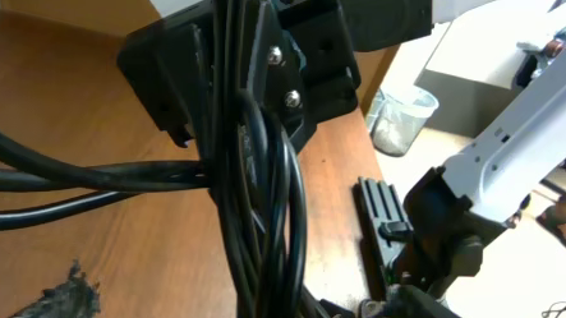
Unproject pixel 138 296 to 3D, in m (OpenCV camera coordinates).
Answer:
(-0.148, 0.141, 0.414)

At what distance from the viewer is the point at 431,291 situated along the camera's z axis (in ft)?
1.52

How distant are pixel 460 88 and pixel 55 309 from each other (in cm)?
292.5

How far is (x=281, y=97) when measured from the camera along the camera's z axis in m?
0.17

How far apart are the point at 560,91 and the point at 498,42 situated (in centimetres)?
250.6

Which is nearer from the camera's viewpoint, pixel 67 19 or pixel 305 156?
pixel 305 156

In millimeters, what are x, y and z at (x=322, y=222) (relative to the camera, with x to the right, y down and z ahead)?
(53, 89, 585)

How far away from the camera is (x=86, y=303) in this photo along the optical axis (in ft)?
0.30

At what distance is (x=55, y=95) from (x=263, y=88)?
61.6 centimetres

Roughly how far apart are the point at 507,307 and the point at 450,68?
1437 millimetres

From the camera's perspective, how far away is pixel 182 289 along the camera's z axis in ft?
1.43

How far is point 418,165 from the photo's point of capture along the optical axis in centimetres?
250.9

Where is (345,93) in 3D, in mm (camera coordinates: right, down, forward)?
(29, -30, 196)

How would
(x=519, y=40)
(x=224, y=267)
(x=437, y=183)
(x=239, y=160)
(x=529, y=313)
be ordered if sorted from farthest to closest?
(x=519, y=40) > (x=529, y=313) > (x=224, y=267) > (x=437, y=183) > (x=239, y=160)

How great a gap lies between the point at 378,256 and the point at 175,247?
25.5cm

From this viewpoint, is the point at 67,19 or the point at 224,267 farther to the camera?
the point at 67,19

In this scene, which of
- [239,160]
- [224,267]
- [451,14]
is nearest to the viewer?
[239,160]

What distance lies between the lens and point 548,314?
1847 millimetres

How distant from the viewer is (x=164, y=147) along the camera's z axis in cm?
61.8

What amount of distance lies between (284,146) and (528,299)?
221.0 centimetres

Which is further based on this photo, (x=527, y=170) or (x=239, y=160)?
(x=527, y=170)

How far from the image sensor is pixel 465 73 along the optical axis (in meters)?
2.66

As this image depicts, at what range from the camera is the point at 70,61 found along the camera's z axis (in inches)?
29.14
